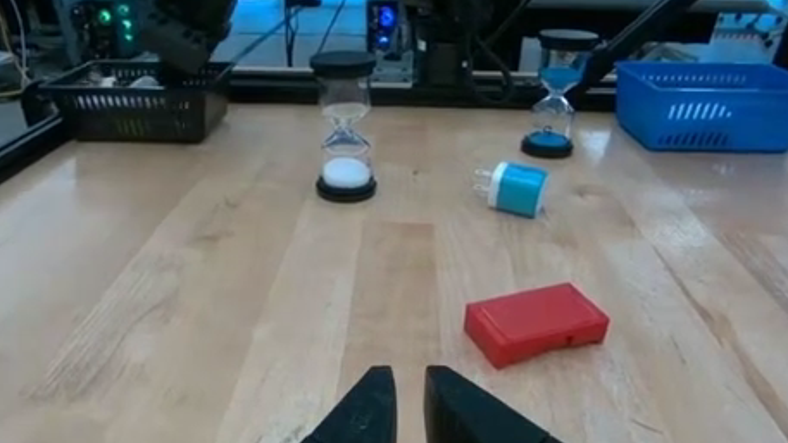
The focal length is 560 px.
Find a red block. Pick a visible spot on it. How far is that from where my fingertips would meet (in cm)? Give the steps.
Where the fingertips would meet: pixel (404, 384), depth ≈ 11.0 cm
Red block: pixel (530, 323), depth ≈ 26.6 cm
Ahead = object depth - fingertip depth = 26.6 - 11.0 = 15.6 cm
Right of the fingertips ≈ 7.4 cm
Down from the fingertips ≈ -0.2 cm
Distance = √(ahead² + right² + down²) = √(15.6² + 7.4² + (-0.2)²) = 17.3 cm
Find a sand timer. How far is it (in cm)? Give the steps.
Pixel: (342, 66)
Opposite edges: (343, 52), (343, 200)
Apparent size = 200 - 52 = 148 px
Actual size ≈ 10.2 cm
Distance from the camera = focal length · actual size / apparent size = 560 · 10.2 / 148 = 38.6 cm
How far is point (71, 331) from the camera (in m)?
0.288
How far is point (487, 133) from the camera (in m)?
0.541
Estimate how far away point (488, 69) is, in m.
0.628
